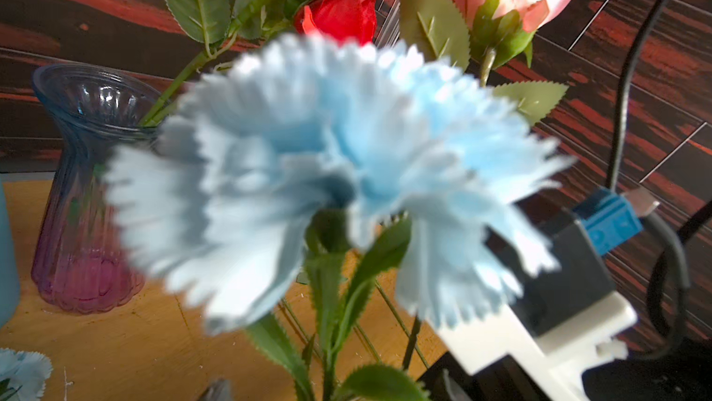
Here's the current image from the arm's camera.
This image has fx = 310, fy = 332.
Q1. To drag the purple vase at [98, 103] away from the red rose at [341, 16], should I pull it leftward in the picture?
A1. yes

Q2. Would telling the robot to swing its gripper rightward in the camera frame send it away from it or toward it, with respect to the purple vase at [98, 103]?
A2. away from it

